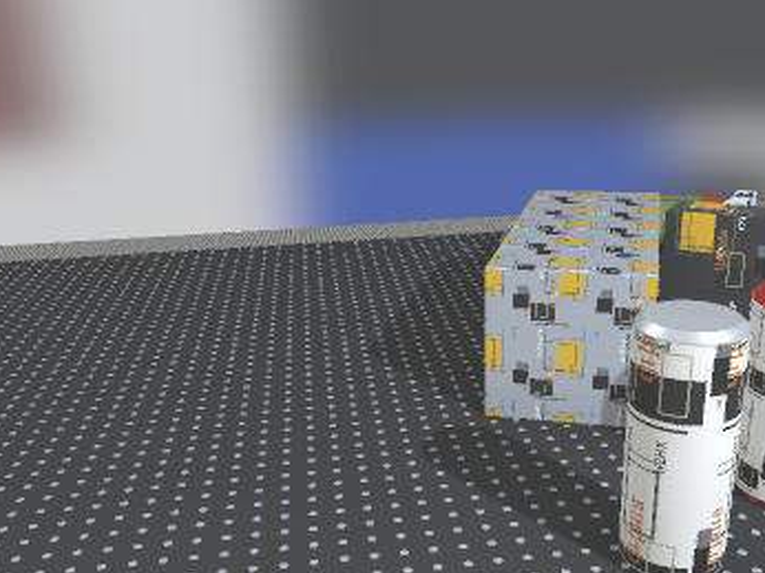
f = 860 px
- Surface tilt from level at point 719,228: 90 deg
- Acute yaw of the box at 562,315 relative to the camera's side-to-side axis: 73 deg
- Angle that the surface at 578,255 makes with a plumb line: 90 deg
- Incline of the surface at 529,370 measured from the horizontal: 90 deg
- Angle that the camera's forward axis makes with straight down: 73 deg
